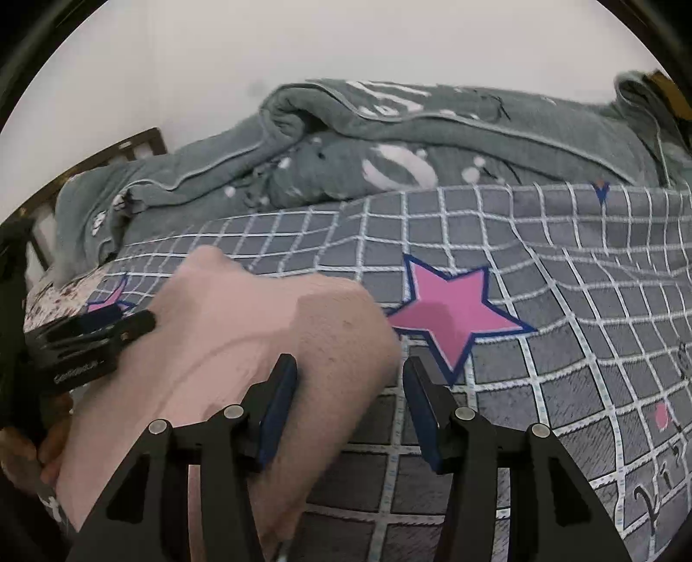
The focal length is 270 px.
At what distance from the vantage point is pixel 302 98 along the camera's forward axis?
0.304 m

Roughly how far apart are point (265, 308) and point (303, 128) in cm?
32.7

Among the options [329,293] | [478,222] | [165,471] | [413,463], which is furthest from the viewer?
[478,222]

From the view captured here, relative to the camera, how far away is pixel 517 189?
247 mm

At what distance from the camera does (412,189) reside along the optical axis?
302 mm

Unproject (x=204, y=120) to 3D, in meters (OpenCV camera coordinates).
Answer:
(-0.537, -0.640, 0.716)

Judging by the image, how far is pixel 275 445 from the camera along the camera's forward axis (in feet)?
0.251

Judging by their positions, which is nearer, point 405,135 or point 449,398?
point 449,398

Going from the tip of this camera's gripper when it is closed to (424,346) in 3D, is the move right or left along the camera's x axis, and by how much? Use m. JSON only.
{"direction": "right", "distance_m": 0.049}

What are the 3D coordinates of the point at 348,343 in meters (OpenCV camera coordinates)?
(-0.001, 0.022, 0.121)

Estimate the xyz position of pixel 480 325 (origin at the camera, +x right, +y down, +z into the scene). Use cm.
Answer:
(9.4, 2.2, 17.8)

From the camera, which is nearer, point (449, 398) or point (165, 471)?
point (165, 471)

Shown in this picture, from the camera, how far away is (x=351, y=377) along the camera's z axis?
0.112 meters

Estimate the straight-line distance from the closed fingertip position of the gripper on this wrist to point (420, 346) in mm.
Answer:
65

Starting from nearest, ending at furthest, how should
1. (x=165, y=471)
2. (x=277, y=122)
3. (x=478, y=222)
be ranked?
(x=165, y=471)
(x=478, y=222)
(x=277, y=122)

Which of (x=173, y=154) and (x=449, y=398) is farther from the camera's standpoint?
(x=173, y=154)

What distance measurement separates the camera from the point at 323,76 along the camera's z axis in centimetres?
55.3

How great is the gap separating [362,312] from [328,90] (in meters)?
0.351

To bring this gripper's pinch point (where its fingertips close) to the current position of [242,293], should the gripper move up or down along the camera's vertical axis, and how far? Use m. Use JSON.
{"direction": "up", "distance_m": 0.038}

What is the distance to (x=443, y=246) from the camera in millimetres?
252

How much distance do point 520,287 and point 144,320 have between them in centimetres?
30.2

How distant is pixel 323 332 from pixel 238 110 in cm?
90.6

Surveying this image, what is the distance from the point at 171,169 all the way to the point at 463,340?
0.599 m

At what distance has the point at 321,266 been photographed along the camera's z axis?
0.831 ft

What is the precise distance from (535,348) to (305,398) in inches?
5.87

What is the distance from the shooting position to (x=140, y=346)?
0.469ft

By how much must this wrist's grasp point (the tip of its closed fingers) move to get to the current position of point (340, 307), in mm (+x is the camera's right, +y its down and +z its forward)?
(-7, -30, 8)
